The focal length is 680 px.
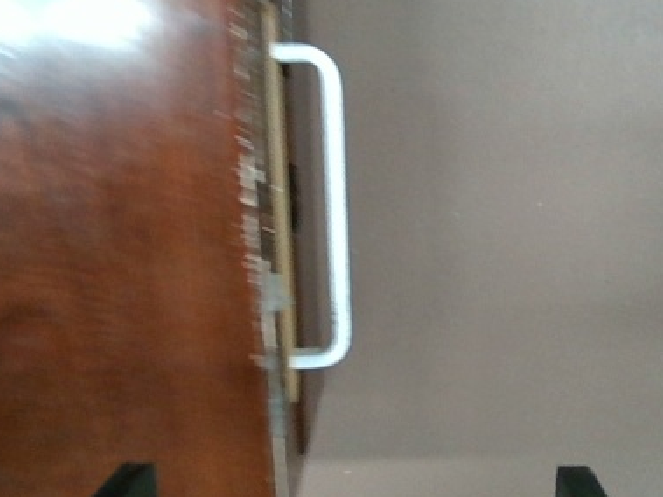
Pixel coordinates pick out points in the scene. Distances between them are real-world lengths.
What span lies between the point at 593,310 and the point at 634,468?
0.463 feet

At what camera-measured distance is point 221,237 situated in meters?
0.298

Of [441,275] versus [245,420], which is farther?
[441,275]

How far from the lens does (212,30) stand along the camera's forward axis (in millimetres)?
280

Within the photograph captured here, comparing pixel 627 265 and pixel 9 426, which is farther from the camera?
pixel 627 265

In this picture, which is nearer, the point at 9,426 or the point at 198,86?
the point at 198,86

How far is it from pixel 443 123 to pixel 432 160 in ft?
0.090

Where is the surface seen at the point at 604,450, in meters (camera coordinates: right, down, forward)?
(0.221, 0.164, 0.529)

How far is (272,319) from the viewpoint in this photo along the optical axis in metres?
0.317

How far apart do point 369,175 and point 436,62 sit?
9.4 cm

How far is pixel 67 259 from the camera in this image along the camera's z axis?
1.002ft

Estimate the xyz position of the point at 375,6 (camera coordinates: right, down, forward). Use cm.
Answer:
(3.1, -16.9, 47.2)

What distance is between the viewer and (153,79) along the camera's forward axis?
0.937 feet

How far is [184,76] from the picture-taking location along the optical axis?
0.284 metres

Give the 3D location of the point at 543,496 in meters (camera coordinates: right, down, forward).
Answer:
(0.174, 0.204, 0.542)

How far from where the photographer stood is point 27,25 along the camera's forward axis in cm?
28.5

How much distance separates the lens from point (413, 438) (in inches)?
21.31

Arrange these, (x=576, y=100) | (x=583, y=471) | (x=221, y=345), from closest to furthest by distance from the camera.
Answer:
(x=583, y=471)
(x=221, y=345)
(x=576, y=100)

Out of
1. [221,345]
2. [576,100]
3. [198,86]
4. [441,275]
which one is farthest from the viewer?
[441,275]

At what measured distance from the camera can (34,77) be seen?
289mm

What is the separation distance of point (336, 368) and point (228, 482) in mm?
217

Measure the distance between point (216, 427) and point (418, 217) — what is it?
0.243m

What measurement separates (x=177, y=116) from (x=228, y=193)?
3.8 centimetres
